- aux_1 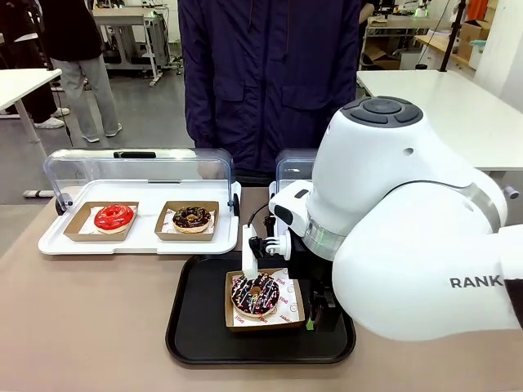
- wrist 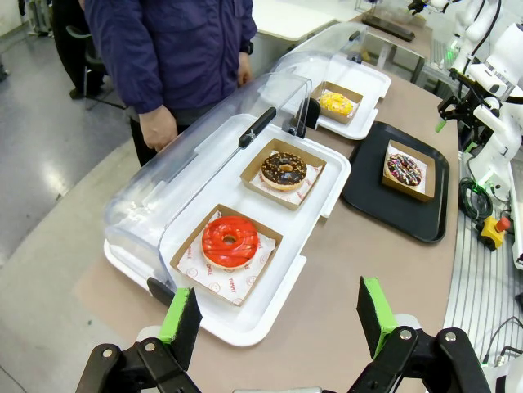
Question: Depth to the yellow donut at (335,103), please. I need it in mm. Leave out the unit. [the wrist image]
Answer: 741

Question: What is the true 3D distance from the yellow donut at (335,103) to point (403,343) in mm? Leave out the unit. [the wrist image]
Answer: 748

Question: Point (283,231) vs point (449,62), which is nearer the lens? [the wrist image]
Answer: point (283,231)

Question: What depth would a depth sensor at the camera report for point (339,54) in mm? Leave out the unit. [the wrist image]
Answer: 804

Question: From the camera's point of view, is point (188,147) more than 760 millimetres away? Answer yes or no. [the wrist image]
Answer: no

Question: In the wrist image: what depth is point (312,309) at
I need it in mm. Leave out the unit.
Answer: 452

